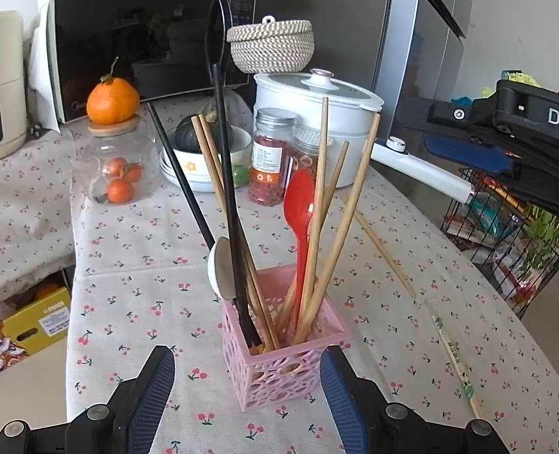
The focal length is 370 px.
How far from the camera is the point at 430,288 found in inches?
15.70

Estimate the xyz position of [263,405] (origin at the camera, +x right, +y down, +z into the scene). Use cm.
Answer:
(-1.1, 15.4, 23.4)

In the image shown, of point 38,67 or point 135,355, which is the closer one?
point 135,355

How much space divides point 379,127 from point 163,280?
0.642 m

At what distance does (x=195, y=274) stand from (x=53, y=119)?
0.407 metres

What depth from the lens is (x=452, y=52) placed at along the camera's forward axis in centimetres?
93.7

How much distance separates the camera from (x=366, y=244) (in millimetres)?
454

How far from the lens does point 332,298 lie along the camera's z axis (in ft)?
1.177

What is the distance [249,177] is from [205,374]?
0.951 ft

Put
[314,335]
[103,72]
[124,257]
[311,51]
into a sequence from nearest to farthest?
[314,335] → [124,257] → [103,72] → [311,51]

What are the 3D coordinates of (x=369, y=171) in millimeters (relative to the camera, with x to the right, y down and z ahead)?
(205, -130, 668)

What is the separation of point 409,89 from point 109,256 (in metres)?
0.779

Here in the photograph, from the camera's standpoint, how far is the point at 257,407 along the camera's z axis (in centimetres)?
23.1

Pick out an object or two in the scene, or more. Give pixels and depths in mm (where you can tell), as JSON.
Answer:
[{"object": "white spoon", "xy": [221, 269], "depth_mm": 184}, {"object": "red spoon", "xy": [301, 207], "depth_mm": 228}, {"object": "microwave", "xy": [149, 48], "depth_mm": 480}, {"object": "pink perforated holder", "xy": [283, 366]}]

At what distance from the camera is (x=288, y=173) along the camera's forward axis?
474 mm

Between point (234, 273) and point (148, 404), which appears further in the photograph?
point (234, 273)

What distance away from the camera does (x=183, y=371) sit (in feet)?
0.823

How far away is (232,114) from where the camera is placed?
30.15 inches
